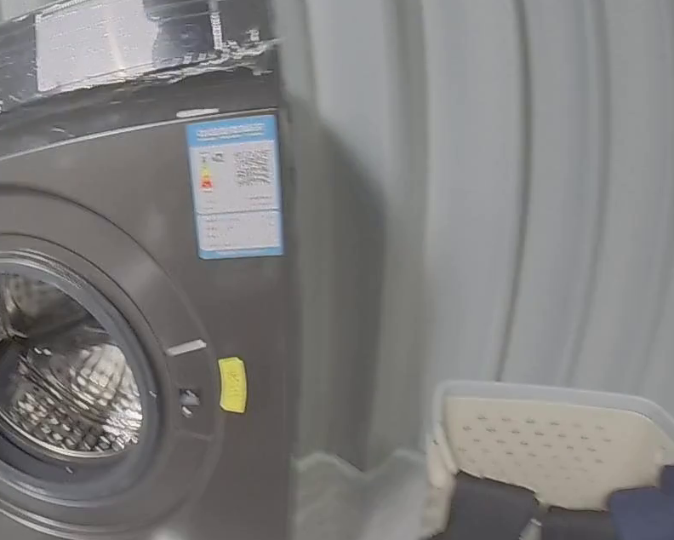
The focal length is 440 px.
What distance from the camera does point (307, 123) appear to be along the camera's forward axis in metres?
0.879

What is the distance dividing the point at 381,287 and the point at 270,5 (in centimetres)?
62.7

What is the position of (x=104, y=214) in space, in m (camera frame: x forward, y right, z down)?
(0.344, -0.190, -0.054)

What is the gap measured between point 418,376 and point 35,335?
2.740 ft

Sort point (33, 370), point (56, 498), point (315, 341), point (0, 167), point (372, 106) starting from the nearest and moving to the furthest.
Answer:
point (0, 167) → point (56, 498) → point (33, 370) → point (372, 106) → point (315, 341)

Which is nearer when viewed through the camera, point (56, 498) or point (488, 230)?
point (56, 498)

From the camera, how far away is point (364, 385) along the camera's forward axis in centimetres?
96.0

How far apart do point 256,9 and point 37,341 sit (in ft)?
2.200

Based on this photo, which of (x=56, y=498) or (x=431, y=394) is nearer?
(x=56, y=498)

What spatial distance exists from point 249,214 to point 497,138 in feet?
2.176

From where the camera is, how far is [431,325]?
101.5cm

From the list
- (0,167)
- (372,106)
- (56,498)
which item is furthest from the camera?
(372,106)

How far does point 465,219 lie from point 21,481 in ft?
2.959

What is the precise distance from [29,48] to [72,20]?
0.045m

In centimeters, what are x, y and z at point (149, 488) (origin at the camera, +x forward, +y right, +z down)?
(42.2, -19.8, 24.1)

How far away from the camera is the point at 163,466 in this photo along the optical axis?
416 millimetres

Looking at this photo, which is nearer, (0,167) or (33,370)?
(0,167)

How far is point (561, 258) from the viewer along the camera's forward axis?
3.095ft

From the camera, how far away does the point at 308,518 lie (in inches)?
32.27

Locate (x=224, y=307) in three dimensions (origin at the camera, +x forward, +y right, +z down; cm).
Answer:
(37.4, -9.4, 3.1)

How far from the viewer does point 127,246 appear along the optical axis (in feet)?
1.174

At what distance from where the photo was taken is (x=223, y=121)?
338mm

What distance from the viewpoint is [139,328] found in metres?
0.382
